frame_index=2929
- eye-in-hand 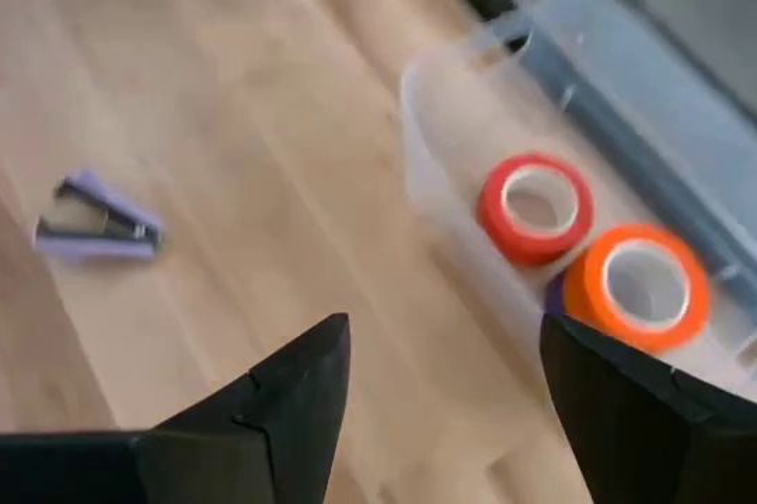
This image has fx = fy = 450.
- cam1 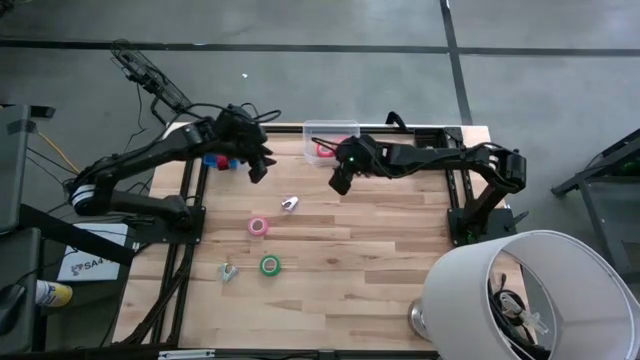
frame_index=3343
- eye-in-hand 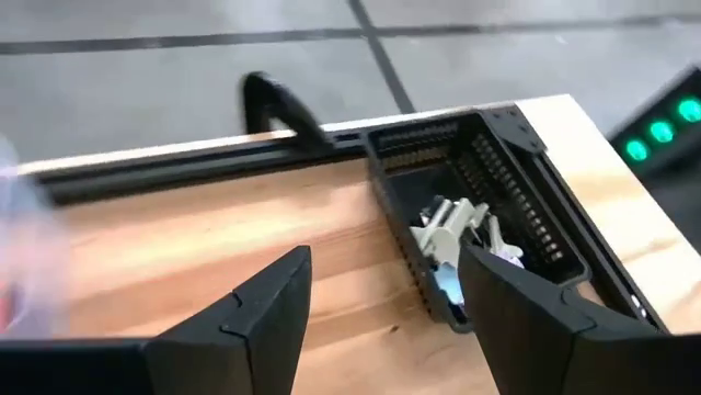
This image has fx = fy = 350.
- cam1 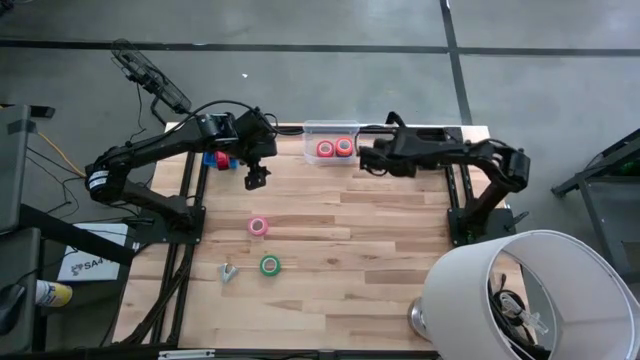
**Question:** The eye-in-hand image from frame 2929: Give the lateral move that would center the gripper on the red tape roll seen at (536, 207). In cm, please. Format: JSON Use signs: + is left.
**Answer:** {"left_cm": -6.4}

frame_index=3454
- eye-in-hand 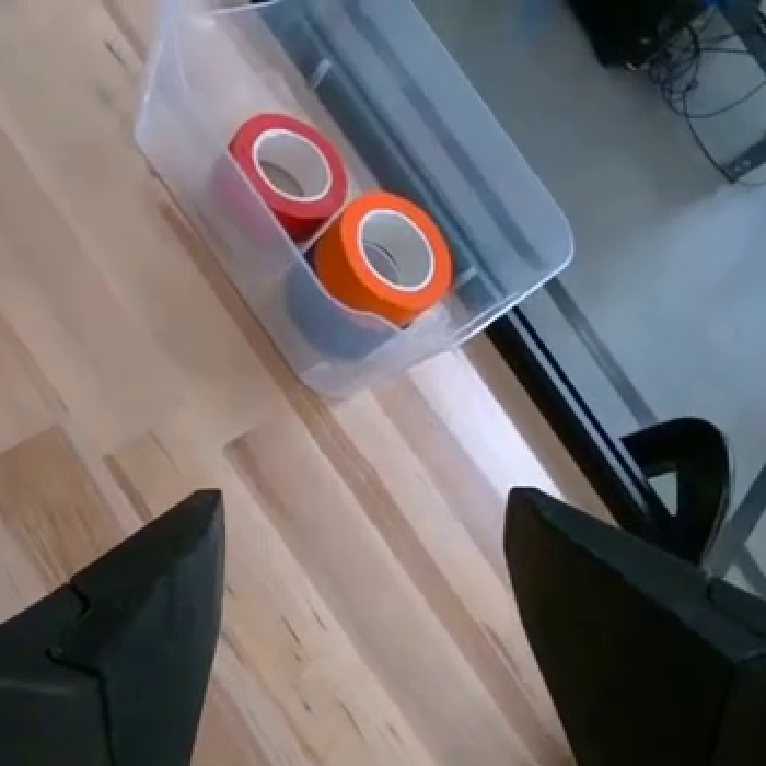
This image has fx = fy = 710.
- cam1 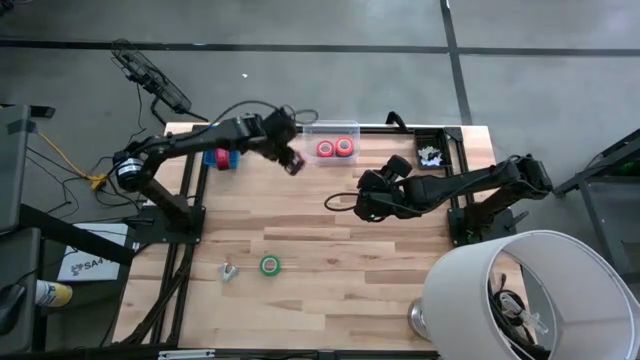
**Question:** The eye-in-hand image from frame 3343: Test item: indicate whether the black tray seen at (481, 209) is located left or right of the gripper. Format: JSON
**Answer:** {"estimate": "right"}

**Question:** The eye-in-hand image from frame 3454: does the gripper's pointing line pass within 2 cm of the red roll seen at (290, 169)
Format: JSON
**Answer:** {"estimate": false}

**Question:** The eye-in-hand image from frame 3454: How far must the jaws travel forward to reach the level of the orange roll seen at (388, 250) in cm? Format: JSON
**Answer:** {"estimate_cm": 24.6}

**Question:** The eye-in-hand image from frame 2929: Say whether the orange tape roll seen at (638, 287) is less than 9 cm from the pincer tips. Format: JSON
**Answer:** {"estimate": false}

